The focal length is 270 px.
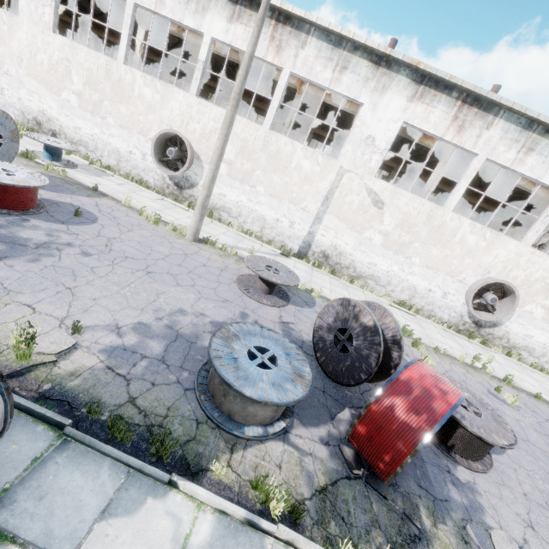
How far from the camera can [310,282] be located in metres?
12.7

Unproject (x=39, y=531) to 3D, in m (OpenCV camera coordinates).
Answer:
(-2.33, 2.55, 2.73)

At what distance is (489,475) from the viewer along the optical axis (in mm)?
6109

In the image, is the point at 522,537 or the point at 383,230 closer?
the point at 522,537

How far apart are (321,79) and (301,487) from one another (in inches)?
591

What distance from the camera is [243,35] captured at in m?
12.7

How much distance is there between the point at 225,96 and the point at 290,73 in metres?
20.9

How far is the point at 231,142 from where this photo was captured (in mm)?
14188

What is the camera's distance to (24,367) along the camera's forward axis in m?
4.05

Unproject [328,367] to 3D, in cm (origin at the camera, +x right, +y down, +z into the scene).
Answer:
(137, 235, 693)

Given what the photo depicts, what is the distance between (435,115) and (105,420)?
15.8 meters

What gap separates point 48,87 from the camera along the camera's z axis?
1498cm

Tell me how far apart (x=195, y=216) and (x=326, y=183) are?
697 cm

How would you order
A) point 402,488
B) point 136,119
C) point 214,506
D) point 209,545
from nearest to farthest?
point 209,545 → point 214,506 → point 402,488 → point 136,119

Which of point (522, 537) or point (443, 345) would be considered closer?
point (522, 537)

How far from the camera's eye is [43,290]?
5664 mm

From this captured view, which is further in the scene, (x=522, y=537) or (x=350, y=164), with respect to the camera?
(x=350, y=164)

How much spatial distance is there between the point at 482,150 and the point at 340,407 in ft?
43.5

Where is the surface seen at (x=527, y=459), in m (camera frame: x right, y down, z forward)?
(6.66, 4.87, 7.23)

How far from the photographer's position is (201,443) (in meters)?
4.20

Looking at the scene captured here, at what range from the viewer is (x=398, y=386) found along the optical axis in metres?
4.41

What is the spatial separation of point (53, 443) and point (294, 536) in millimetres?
3270

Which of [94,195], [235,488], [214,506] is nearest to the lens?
[214,506]
